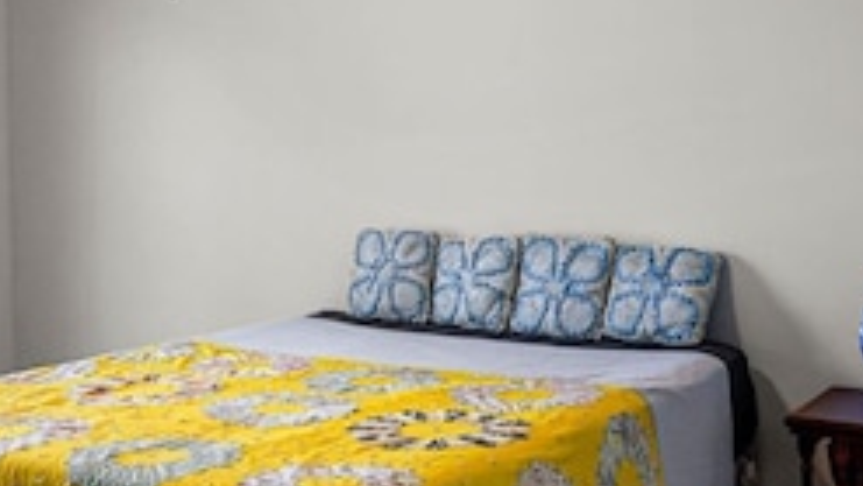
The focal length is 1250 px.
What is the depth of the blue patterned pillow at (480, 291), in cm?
390.8
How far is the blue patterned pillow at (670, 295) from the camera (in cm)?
353.9
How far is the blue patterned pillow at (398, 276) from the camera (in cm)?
409.4
